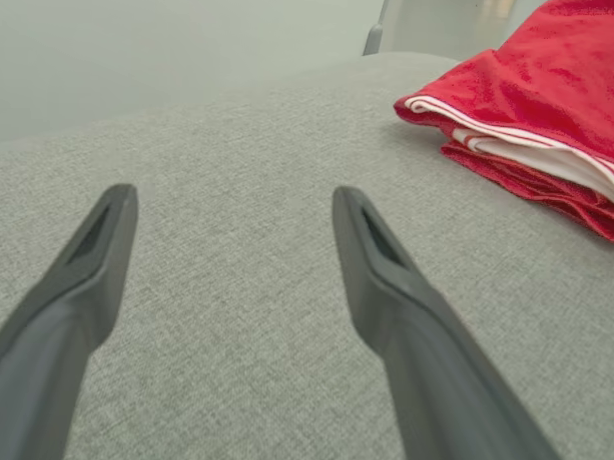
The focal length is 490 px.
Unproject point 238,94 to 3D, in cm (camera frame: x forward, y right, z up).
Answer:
(39.2, -5.5, 11.2)

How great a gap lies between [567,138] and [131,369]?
0.908ft

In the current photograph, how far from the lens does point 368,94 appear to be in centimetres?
41.9

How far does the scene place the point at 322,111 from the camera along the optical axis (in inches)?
14.52

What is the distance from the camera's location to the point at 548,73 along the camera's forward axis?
33.1cm

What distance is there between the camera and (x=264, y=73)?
34.15 inches

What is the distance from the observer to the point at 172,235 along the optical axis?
0.218m

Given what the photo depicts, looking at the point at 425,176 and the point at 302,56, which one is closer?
the point at 425,176

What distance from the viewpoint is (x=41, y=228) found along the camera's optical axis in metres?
0.204

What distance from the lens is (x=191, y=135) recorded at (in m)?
0.304

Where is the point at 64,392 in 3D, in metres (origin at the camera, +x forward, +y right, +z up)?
(0.066, -0.034, -0.023)

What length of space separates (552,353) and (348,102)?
0.792 feet

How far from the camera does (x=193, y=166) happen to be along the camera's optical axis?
270 millimetres

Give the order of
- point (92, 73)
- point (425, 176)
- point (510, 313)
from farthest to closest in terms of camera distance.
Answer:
1. point (92, 73)
2. point (425, 176)
3. point (510, 313)

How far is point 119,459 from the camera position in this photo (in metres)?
0.139

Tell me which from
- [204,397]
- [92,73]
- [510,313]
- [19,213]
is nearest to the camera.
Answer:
[204,397]

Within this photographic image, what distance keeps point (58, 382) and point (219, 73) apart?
783mm

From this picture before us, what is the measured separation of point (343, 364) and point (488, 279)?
0.096 meters

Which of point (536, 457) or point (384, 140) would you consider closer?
point (536, 457)

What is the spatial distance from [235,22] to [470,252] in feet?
2.066

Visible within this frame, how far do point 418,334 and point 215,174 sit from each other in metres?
0.205

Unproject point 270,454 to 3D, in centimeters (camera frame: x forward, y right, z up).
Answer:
(15.3, -1.1, -6.7)

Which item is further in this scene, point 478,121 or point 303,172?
point 478,121
